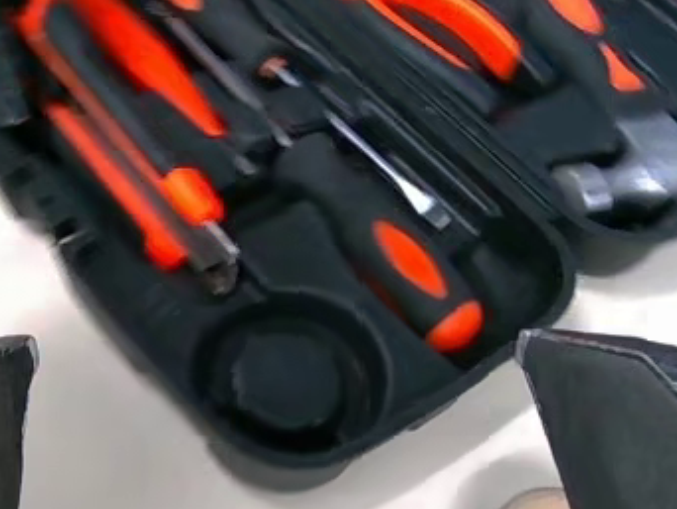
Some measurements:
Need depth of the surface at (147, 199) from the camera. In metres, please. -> 0.244 m.
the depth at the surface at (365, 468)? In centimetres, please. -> 23.1 cm.
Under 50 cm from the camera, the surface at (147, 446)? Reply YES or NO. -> YES.
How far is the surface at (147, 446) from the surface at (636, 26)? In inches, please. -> 10.2 in.
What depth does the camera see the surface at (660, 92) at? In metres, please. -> 0.327 m.
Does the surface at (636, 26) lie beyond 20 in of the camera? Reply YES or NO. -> NO.
